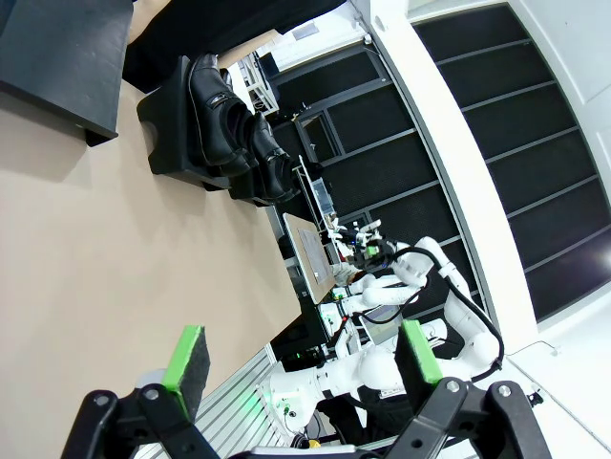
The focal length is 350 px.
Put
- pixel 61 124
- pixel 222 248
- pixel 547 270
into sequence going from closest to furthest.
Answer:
pixel 61 124, pixel 222 248, pixel 547 270

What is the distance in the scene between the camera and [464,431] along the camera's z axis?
9.6cm

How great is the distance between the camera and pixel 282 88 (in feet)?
17.565

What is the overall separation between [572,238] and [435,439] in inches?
210.17

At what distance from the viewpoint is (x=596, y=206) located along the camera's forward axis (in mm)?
3783

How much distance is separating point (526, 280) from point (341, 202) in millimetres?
2912

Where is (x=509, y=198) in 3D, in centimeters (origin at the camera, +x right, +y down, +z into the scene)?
(278.0, -49.4, 413.2)

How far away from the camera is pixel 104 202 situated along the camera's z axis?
42.8cm

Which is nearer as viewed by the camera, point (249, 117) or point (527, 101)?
point (249, 117)

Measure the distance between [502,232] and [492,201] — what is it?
445 millimetres

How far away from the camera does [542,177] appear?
4021 mm

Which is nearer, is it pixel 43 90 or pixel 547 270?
pixel 43 90

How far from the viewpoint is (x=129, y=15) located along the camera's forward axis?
0.414 meters

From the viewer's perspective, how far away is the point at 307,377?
3.273 feet

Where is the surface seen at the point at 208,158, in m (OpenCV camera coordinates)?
(-0.178, -0.141, 0.614)

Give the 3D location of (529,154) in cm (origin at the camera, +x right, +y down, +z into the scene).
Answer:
(316.6, -113.2, 408.2)

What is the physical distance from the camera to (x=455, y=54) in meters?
4.424

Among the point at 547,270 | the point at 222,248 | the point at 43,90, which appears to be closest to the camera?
the point at 43,90

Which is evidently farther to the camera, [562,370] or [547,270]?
[547,270]

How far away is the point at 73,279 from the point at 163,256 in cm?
20.7

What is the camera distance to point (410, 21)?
4.618m

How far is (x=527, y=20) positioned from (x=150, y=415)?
21.245ft

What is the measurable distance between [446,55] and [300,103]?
2434mm
